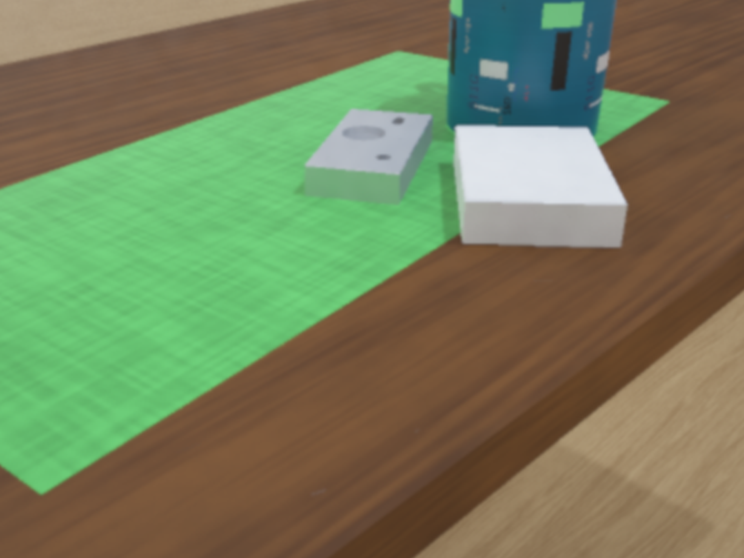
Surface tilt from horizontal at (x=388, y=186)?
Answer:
~90 degrees.
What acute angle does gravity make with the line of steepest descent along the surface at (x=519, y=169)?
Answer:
~90 degrees.
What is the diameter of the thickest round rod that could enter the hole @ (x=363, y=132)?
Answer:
~2.3 cm.
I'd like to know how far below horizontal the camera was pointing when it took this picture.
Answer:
~28 degrees.
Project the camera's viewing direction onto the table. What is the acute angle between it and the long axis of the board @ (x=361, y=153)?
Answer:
~13 degrees.
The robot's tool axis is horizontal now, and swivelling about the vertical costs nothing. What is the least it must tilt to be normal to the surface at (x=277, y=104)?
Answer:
~90 degrees.
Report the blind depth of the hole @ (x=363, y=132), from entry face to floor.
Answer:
~0.4 cm.
